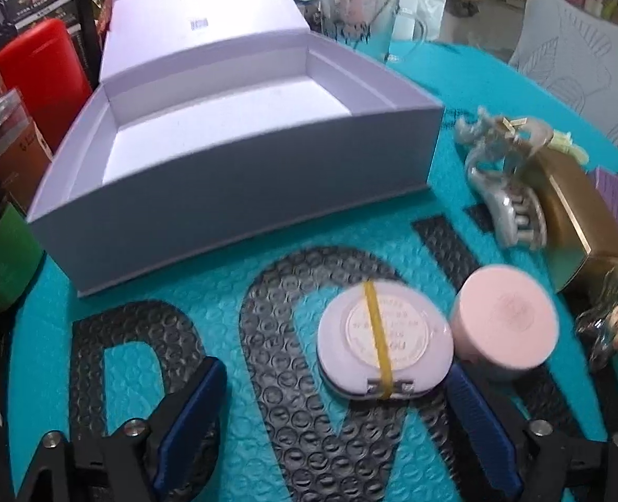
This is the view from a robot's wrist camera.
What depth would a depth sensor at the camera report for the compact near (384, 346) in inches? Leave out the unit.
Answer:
4.5
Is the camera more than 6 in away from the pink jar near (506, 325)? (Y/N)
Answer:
N
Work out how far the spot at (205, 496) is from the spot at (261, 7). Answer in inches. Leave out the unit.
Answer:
16.2
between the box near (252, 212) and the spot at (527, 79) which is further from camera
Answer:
spot at (527, 79)
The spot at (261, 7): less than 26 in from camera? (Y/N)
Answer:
Y
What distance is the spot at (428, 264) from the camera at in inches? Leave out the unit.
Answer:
6.0
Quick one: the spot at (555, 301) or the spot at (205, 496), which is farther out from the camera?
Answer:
spot at (555, 301)
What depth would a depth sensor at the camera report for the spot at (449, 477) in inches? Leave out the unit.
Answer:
3.5
